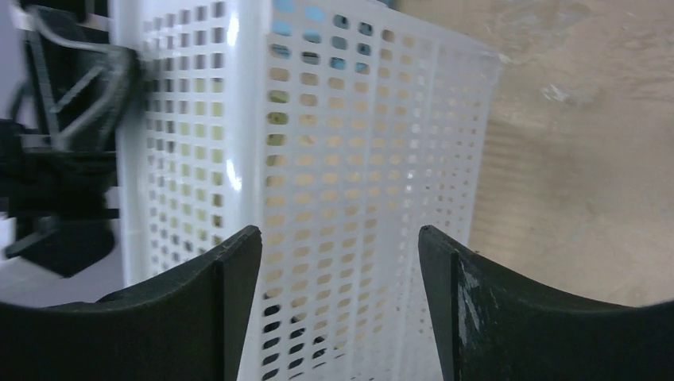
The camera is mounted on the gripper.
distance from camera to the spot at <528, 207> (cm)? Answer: Depth: 32.8 centimeters.
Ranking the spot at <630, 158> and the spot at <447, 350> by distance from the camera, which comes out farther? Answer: The spot at <630, 158> sits farther back.
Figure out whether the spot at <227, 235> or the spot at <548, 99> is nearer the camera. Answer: The closer one is the spot at <227, 235>.
